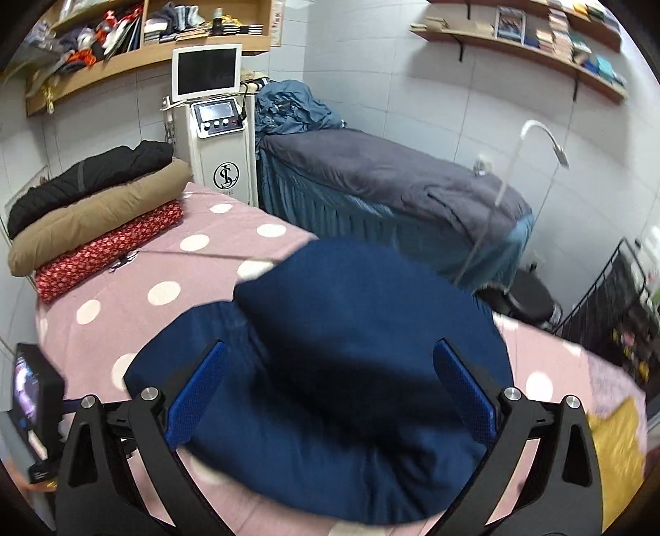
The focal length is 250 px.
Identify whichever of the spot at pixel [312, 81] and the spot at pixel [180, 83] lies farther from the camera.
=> the spot at pixel [312, 81]
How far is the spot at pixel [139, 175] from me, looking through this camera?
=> 0.46 meters
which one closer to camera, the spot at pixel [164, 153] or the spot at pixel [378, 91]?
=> the spot at pixel [164, 153]
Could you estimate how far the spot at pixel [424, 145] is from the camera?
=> 1.39 meters
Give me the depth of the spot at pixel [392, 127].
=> 1.52 meters
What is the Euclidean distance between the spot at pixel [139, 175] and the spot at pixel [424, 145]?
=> 1.51 meters
